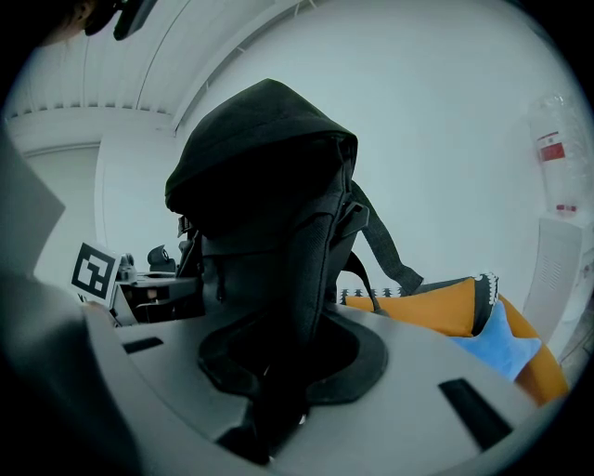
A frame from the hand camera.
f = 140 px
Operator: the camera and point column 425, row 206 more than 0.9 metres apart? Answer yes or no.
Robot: No
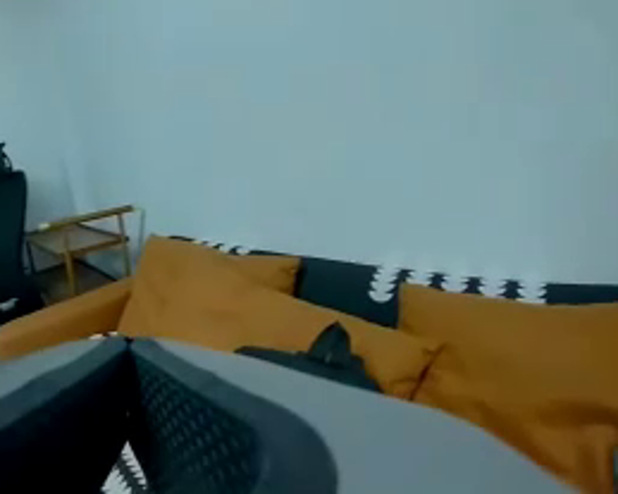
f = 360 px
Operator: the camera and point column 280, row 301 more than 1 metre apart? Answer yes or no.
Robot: No
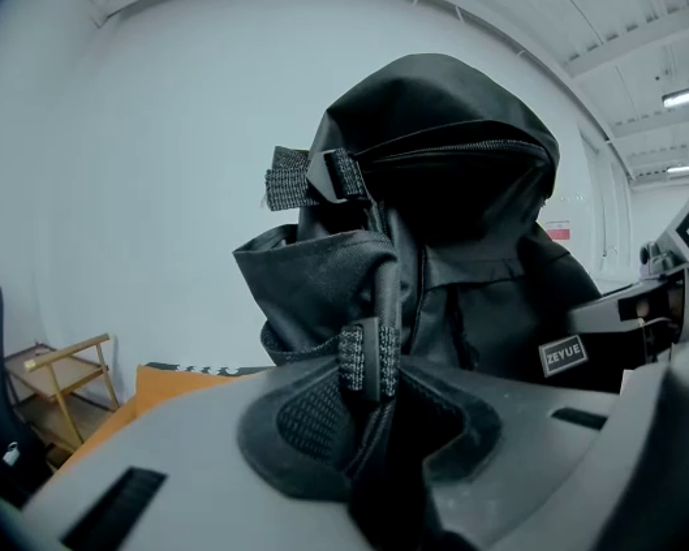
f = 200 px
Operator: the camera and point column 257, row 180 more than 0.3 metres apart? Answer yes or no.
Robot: Yes
